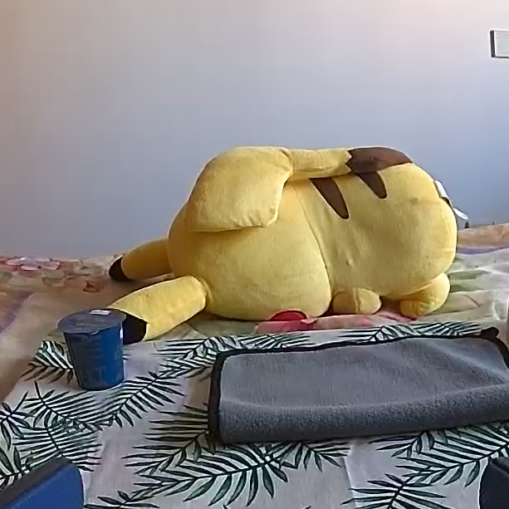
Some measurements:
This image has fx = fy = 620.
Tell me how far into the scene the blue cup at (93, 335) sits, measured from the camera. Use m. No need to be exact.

about 0.56 m

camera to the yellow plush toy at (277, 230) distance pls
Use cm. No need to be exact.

about 76 cm

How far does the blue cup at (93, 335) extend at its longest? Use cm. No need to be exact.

about 8 cm

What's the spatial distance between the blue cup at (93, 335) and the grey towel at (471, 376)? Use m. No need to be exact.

about 0.35 m

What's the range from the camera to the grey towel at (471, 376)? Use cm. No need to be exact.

about 54 cm

